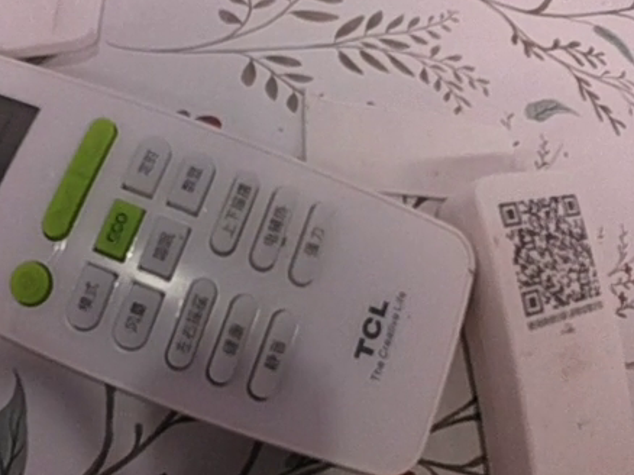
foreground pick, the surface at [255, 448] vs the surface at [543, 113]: the surface at [255, 448]
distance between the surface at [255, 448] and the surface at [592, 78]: 6in
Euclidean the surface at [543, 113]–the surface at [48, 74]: 5in
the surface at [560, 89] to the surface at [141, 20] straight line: 5in
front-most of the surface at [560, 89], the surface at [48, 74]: the surface at [48, 74]
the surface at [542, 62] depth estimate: 6in
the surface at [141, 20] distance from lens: 5in
